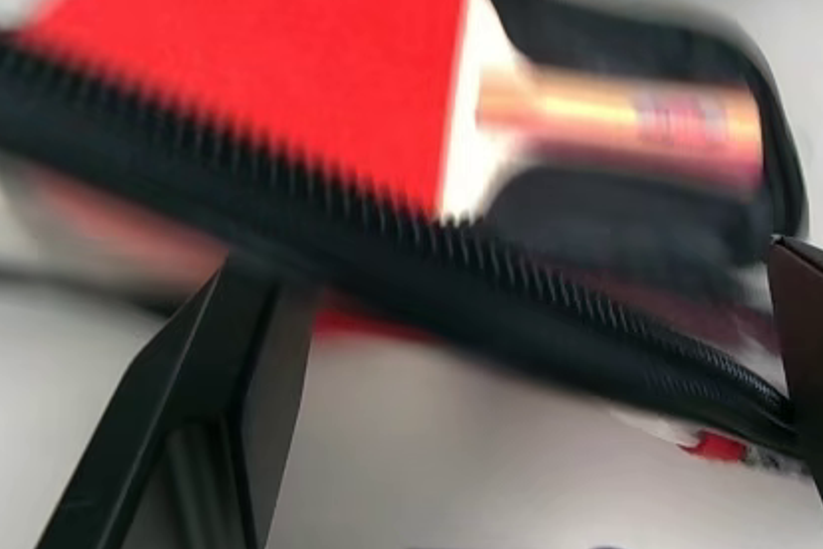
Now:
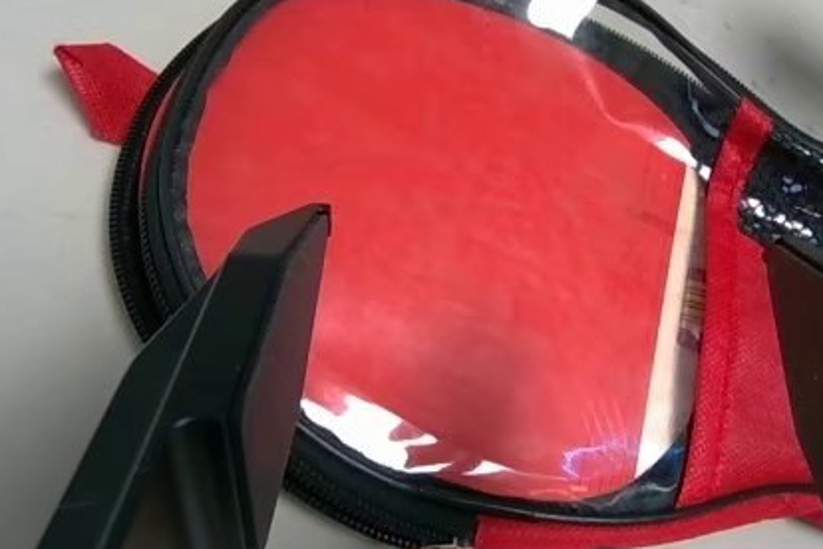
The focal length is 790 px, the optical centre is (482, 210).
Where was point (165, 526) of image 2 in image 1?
on the gripper
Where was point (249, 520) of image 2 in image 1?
on the gripper
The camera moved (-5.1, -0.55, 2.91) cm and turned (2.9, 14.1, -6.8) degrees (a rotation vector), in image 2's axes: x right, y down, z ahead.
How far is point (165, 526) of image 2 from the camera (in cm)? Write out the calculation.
Same point in image 1: it moves with the camera, so can't triangulate
Depth by eye ≈ 7.5 cm
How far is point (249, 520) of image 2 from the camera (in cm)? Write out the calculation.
Same point in image 1: it moves with the camera, so can't triangulate
Depth by eye ≈ 8.6 cm
